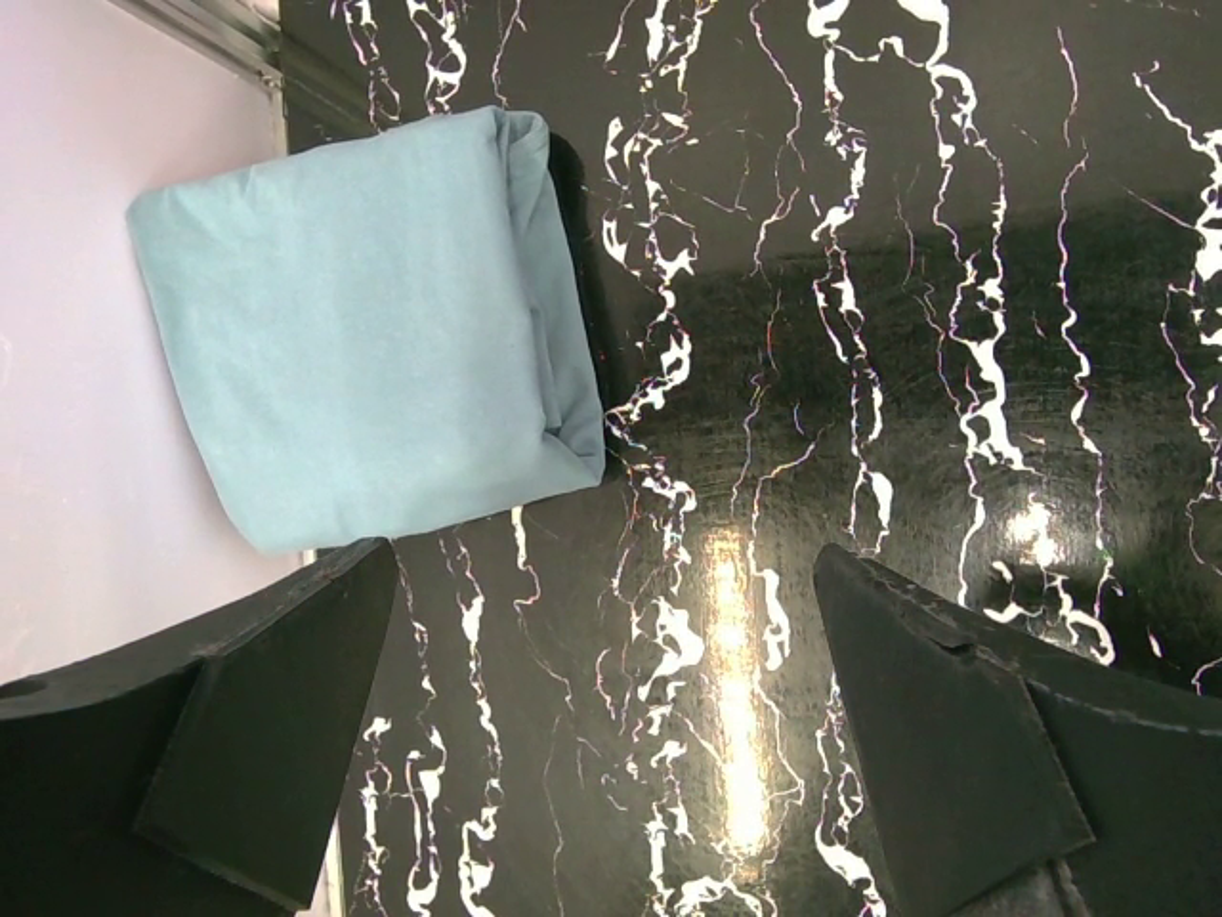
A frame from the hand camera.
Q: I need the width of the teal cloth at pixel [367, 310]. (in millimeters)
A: 246 millimetres
